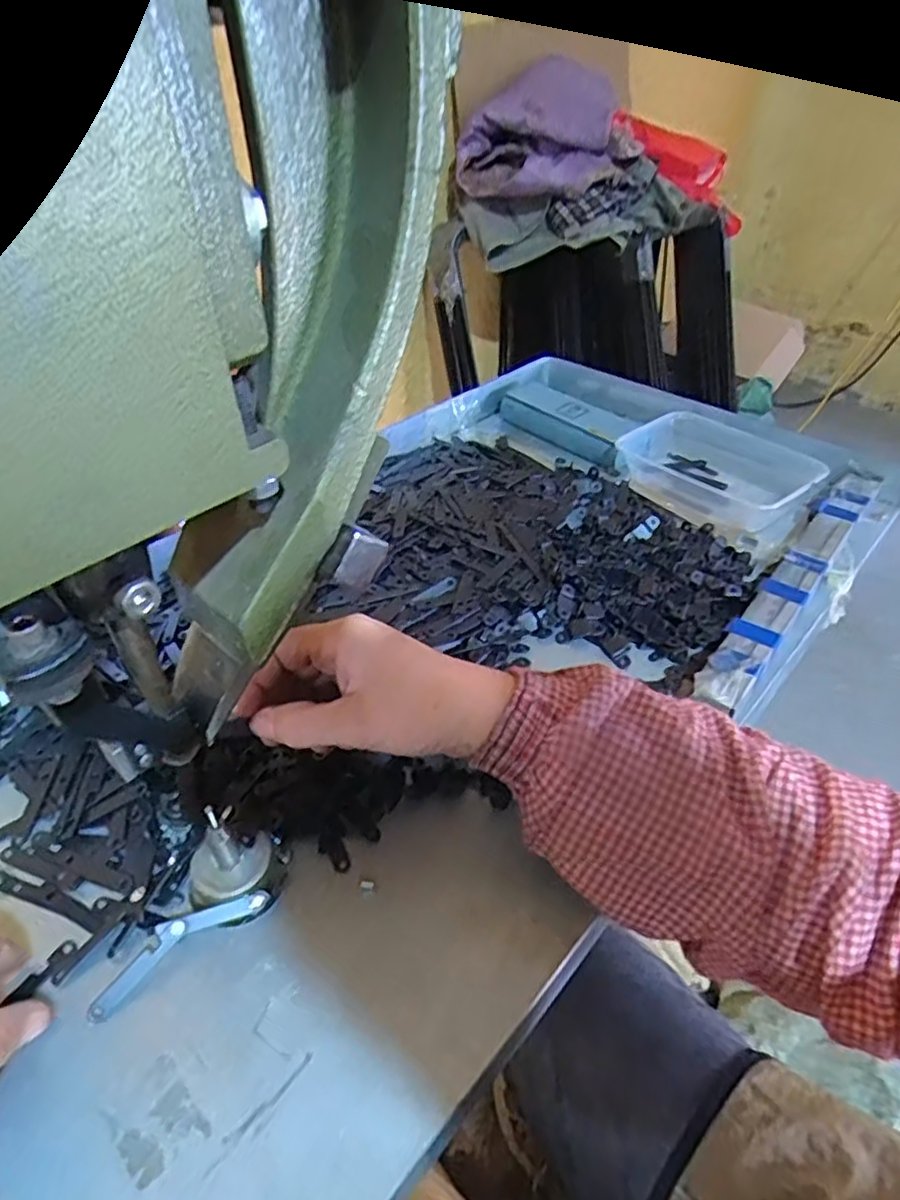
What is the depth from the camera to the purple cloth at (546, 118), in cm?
125.1
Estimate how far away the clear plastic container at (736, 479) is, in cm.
63.9
